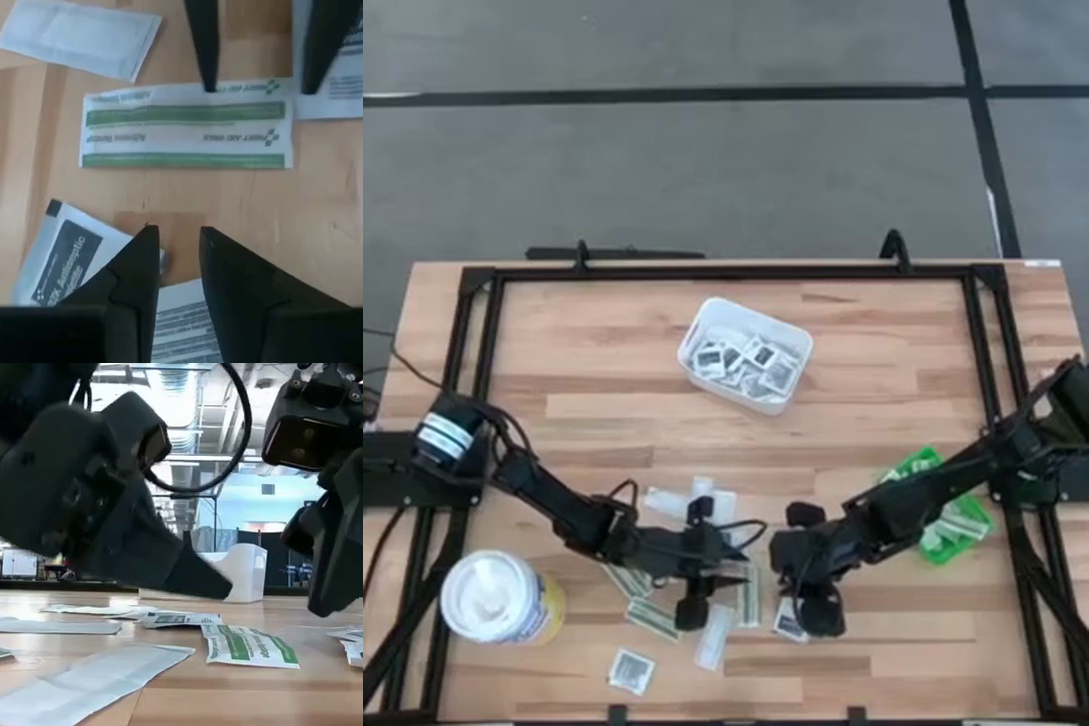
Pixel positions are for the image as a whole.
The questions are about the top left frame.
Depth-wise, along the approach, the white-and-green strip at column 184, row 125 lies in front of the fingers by 1.6 in.
